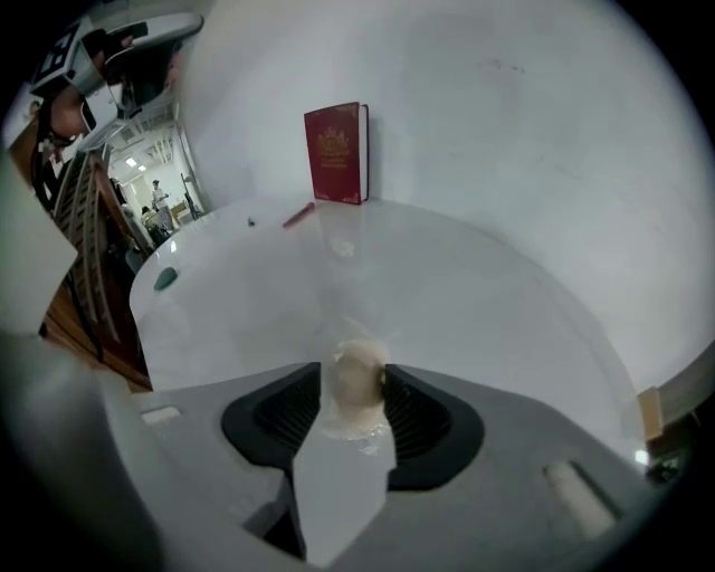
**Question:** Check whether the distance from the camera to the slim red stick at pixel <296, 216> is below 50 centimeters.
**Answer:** yes

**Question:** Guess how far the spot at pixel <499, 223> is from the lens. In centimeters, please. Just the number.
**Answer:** 26.2

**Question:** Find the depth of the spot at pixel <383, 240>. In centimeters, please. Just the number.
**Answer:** 27.3

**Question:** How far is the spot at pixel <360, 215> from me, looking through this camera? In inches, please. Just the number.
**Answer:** 13.6

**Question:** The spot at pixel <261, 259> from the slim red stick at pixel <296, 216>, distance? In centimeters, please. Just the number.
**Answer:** 14.4

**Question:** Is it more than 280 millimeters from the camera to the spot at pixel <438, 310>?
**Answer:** no

